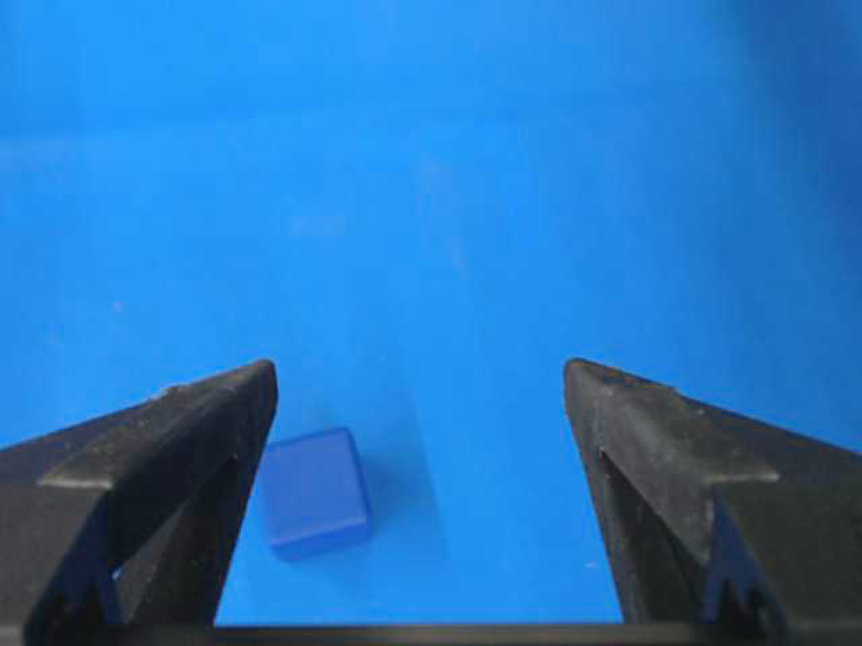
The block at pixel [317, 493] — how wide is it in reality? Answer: 39 mm.
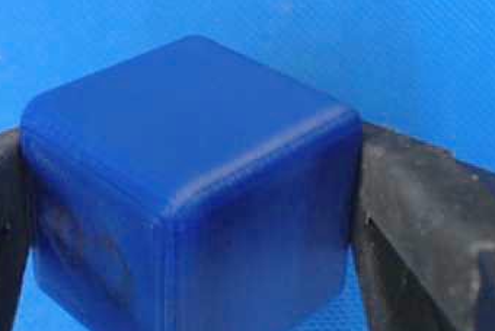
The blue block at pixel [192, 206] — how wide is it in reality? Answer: 56 mm.
